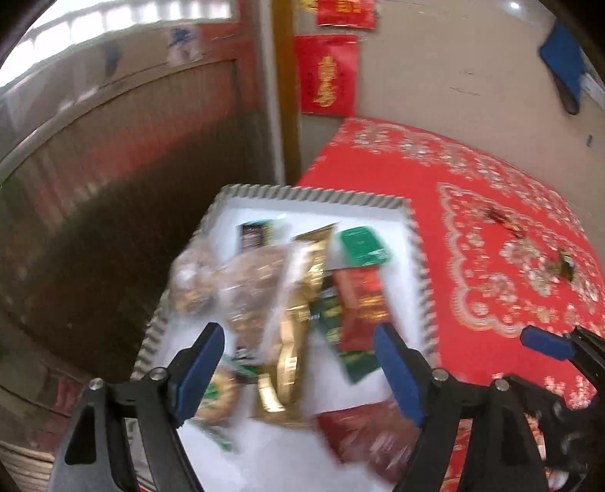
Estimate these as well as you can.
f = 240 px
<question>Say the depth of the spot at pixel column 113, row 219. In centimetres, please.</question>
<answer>25.8</answer>
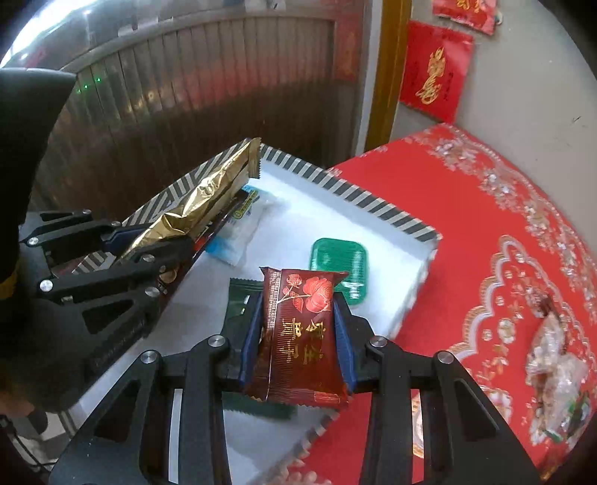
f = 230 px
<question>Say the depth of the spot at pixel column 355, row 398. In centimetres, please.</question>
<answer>12.4</answer>
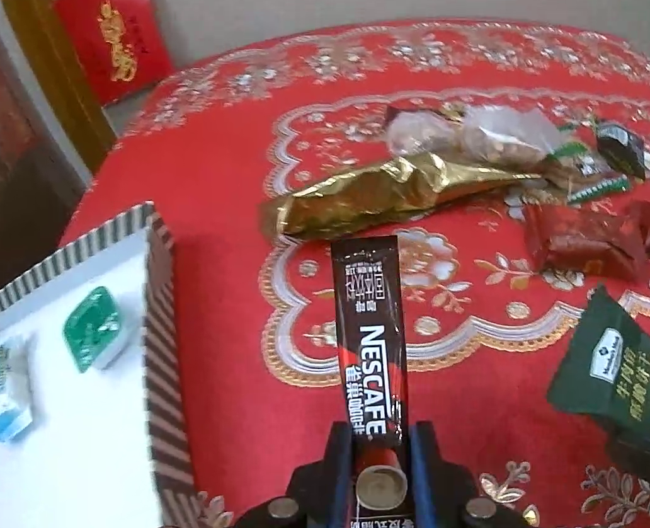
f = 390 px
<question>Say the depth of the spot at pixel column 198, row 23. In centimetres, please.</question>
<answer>53.2</answer>
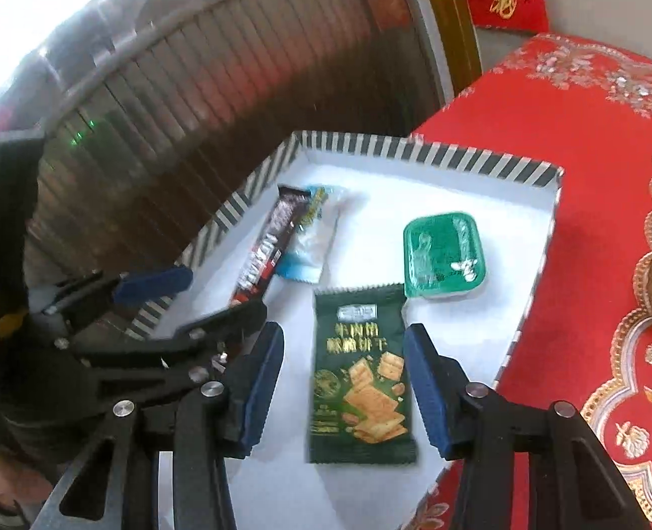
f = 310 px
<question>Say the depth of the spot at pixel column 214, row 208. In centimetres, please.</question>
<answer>40.6</answer>
